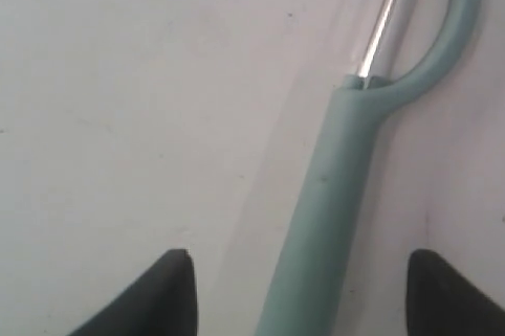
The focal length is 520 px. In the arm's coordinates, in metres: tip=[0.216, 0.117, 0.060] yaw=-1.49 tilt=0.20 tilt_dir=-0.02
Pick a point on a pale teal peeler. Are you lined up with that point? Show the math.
Pale teal peeler: pixel (331, 209)
Going straight down, the gripper lands at: (290, 237)
Offset right in the image ≈ 0.012 m
Offset up in the image ≈ 0.010 m
Image right, in the arm's axes = (cos(yaw), sin(yaw)) = (cos(-1.49), sin(-1.49)) = (0.081, -0.997)
Image up, in the arm's axes = (-sin(yaw), cos(yaw)) = (0.997, 0.081)
Move = offset right × image right + offset up × image up = 0.012 × (0.081, -0.997) + 0.010 × (0.997, 0.081) = (0.011, -0.011) m
New position = tip + move = (0.216, 0.117) + (0.011, -0.011) = (0.227, 0.106) m
Length of the move = √(0.011² + (-0.011)²) = 0.016 m
Lined up (within 0.02 m)? 0.016 < 0.02, so yes
